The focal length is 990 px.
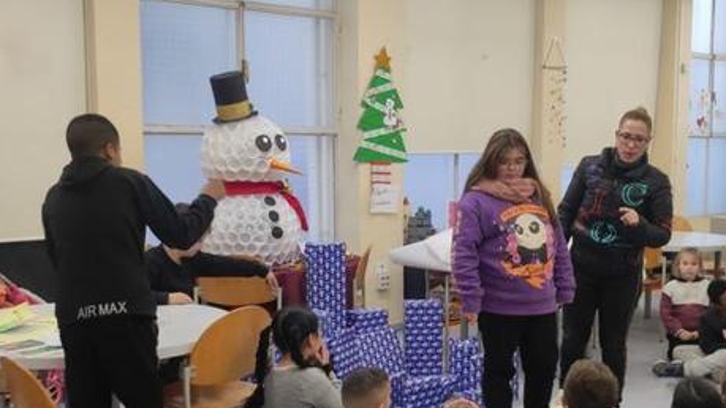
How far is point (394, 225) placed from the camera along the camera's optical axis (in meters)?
7.35

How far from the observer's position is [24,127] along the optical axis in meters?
5.56

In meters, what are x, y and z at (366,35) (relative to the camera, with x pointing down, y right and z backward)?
(-1.18, 0.03, -7.06)

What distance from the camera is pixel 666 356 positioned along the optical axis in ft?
20.1

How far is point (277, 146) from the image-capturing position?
4662mm

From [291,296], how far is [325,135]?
206cm

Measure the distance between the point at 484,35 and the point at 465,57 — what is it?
0.28m

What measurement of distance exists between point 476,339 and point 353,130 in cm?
219

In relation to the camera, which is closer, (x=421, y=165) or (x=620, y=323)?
(x=620, y=323)

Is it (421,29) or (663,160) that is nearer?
(421,29)

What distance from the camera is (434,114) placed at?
7713 mm

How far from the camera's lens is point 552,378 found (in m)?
4.11

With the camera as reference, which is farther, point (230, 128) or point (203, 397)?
point (230, 128)

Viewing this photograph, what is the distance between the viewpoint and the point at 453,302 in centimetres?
665

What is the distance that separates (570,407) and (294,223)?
2102mm

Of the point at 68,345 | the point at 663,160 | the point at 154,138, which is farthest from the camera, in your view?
the point at 663,160

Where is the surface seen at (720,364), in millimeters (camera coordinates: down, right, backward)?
(863, 1927, -5197)

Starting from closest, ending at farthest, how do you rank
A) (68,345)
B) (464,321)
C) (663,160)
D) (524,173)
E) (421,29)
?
(68,345) < (524,173) < (464,321) < (421,29) < (663,160)

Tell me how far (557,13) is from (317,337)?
559cm

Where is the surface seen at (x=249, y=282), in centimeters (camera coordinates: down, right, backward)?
(37, -53, -465)

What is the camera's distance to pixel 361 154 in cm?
706

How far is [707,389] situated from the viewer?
10.2ft

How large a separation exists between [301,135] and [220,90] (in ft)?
8.42
